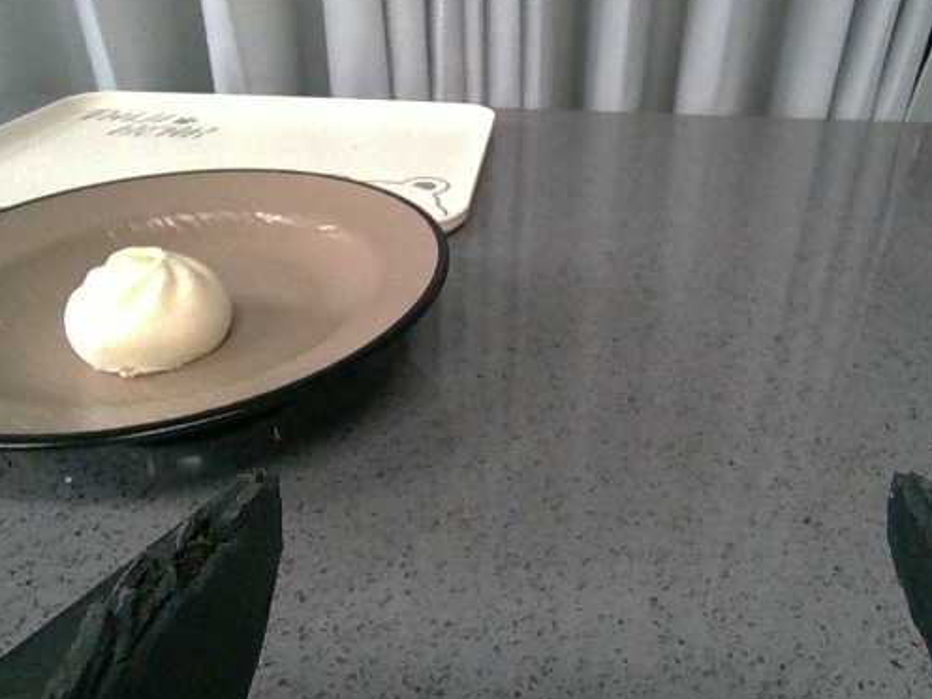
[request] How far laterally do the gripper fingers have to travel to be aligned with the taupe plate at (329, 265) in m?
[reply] It's 0.092 m left.
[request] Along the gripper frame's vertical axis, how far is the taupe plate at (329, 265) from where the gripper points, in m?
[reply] You'd move 0.081 m down.
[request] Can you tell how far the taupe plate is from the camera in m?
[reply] The taupe plate sits about 0.350 m away.
